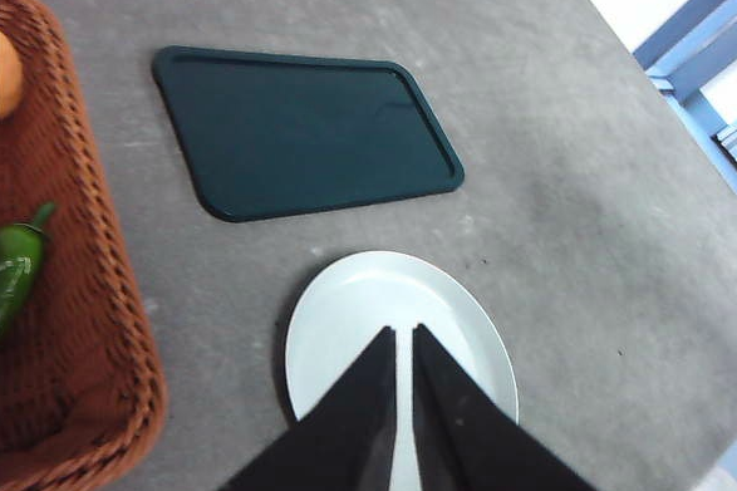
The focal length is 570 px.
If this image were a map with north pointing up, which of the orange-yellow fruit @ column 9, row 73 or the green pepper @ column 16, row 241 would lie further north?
The orange-yellow fruit.
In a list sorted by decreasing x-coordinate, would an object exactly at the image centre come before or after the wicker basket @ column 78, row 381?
Before.
